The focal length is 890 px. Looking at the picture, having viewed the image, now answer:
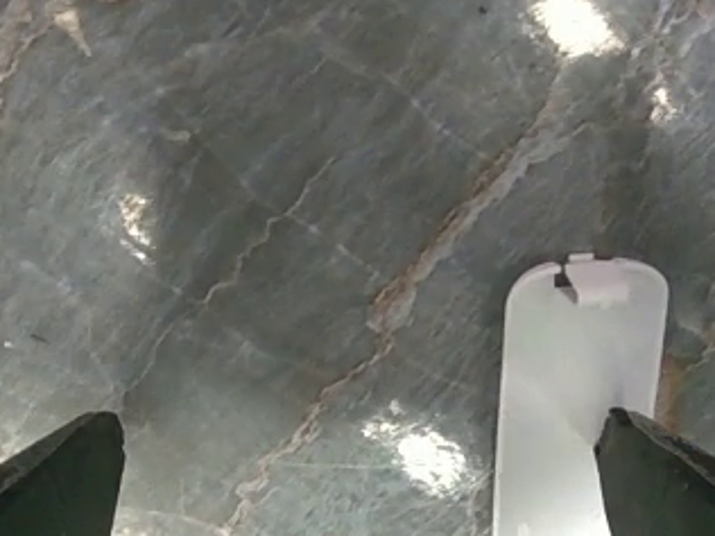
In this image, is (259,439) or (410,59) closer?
(410,59)

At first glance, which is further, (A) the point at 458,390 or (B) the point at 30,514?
(A) the point at 458,390

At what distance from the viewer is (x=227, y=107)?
0.452 ft

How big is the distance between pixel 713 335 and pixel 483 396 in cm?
4.0

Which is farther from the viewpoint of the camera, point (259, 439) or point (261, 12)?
point (259, 439)

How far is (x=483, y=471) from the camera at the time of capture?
0.16m

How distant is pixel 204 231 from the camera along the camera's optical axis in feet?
0.47

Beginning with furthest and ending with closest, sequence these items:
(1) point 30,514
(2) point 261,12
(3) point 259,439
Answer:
(3) point 259,439 → (2) point 261,12 → (1) point 30,514

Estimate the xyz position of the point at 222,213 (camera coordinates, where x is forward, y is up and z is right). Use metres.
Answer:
(0.143, 0.009, -0.021)

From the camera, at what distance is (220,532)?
163mm

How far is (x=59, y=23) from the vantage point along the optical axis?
13.5cm

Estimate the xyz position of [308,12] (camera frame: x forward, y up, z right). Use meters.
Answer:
(0.133, 0.037, -0.007)

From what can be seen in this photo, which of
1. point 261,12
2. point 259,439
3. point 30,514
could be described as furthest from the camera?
point 259,439

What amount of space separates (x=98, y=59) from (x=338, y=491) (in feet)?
0.27

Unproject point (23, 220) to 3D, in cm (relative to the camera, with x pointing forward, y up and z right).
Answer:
(14.5, 0.8, -5.4)

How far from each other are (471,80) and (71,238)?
0.07 meters

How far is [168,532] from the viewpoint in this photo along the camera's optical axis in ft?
0.54

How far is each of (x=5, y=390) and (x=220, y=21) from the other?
0.07 meters

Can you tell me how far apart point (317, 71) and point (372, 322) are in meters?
0.04

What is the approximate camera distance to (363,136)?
0.452ft

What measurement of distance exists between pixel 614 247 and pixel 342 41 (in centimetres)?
5.3

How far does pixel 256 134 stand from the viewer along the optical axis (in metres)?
0.14

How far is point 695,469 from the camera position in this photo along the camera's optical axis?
0.11 m
